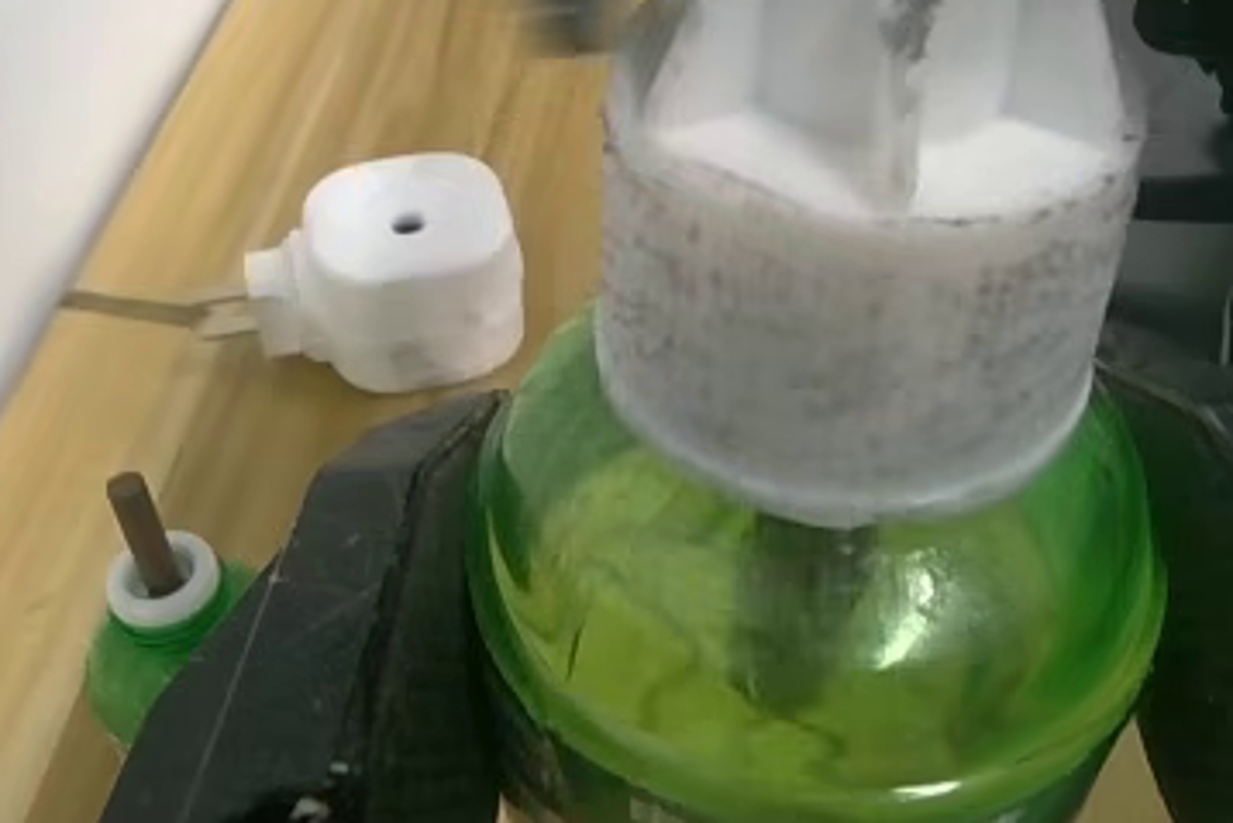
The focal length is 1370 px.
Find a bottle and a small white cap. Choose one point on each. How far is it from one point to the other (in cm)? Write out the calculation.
Bottle: pixel (817, 590), depth ~ 6.6 cm
Small white cap: pixel (397, 284), depth ~ 32.7 cm
Difference in the image plane ~ 8.1 cm
Depth difference = 32.7 - 6.6 = 26.1 cm
Straight-line distance = sqrt(difference in the image plane**2 + depth difference**2) = sqrt(8.1**2 + 26.1**2) = 27.3 cm
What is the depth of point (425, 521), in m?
0.075
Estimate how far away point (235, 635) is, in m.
0.068
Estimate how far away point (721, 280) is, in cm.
6.1
